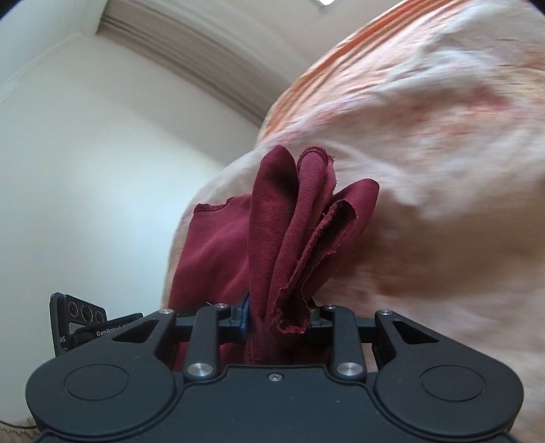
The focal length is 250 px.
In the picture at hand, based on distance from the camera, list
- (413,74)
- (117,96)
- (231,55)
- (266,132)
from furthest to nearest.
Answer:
(231,55) → (117,96) → (266,132) → (413,74)

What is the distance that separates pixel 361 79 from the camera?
61.6cm

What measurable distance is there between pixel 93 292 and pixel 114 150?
3.189 ft

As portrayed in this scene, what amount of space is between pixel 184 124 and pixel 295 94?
1276mm

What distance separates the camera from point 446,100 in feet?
0.641

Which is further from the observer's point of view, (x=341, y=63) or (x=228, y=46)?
(x=228, y=46)

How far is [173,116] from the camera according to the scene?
6.116ft

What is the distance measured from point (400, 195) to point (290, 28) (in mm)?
2263

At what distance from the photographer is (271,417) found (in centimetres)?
4.2

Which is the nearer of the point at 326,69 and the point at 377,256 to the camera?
the point at 377,256

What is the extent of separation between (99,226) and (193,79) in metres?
1.706

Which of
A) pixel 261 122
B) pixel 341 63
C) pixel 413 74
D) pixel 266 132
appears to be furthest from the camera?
pixel 261 122

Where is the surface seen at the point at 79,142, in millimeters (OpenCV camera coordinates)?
(-1353, -632, 1279)

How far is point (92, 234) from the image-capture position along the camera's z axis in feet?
3.973

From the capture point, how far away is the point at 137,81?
1.716m

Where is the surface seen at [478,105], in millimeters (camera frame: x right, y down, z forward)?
(193, -123, 163)

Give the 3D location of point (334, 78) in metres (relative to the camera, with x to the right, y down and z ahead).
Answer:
(0.205, -0.553, 0.771)

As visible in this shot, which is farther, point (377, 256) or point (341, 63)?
point (341, 63)

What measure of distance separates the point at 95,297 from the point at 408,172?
1485 mm

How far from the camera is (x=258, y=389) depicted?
5.1 cm

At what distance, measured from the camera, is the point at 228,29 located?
1.671 m

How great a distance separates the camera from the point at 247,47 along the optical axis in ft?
5.917

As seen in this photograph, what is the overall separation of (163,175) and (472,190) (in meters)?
1.806
